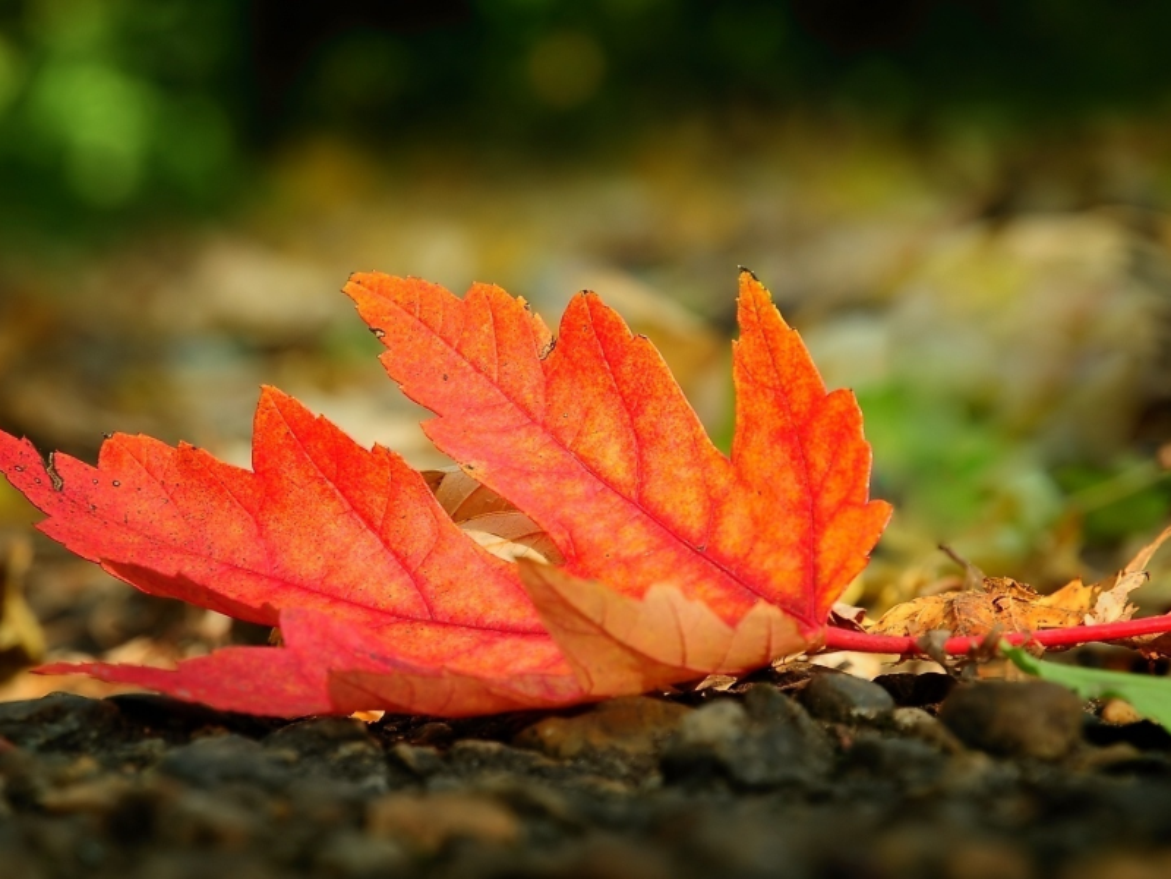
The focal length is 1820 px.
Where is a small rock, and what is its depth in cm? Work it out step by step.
Pixel: (606, 728)
Edge pixels: (514, 743), (690, 712)
Size in pixels = √((690 − 514)² + (743 − 712)²) = 179 px
Physical size ≈ 1.8 cm
Distance from the camera = focal length × physical size ÷ size in pixels = 1820 × 1.8 ÷ 179 = 18.3 cm
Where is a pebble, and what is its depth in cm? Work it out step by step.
Pixel: (750, 743)
Edge pixels: (666, 744), (827, 740)
Size in pixels = √((827 − 666)² + (744 − 740)²) = 161 px
Physical size ≈ 1.5 cm
Distance from the camera = focal length × physical size ÷ size in pixels = 1820 × 1.5 ÷ 161 = 17.0 cm
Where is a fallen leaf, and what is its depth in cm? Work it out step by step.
Pixel: (640, 444)
Edge pixels: (346, 290), (873, 545)
Size in pixels = √((873 − 346)² + (545 − 290)²) = 585 px
Physical size ≈ 6.3 cm
Distance from the camera = focal length × physical size ÷ size in pixels = 1820 × 6.3 ÷ 585 = 19.6 cm
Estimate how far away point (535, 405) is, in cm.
20.0
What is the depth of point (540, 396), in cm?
20.0
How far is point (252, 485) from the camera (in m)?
0.199
